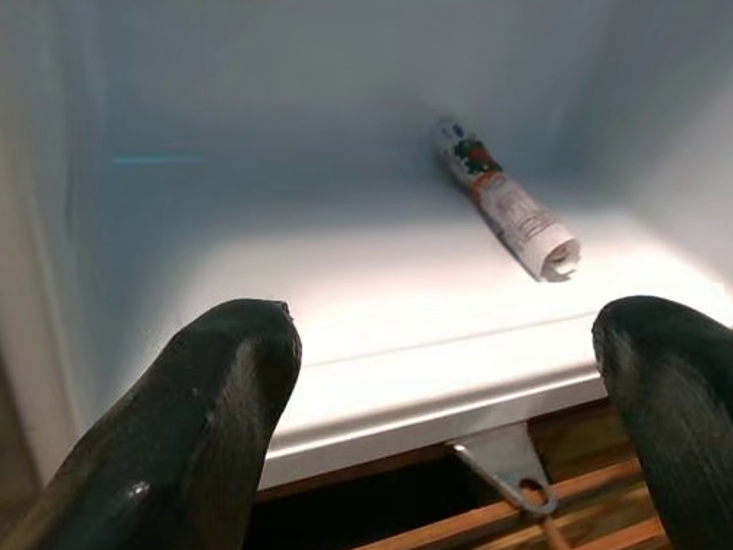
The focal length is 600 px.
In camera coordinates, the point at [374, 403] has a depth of 25.4 cm.
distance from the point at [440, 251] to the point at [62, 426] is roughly 21.6 cm
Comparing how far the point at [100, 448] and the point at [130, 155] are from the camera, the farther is the point at [130, 155].
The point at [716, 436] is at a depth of 6.7 cm.
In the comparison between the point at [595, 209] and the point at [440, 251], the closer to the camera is the point at [440, 251].
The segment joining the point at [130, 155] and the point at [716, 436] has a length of 33.3 cm.
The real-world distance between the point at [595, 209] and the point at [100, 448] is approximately 39.5 cm.
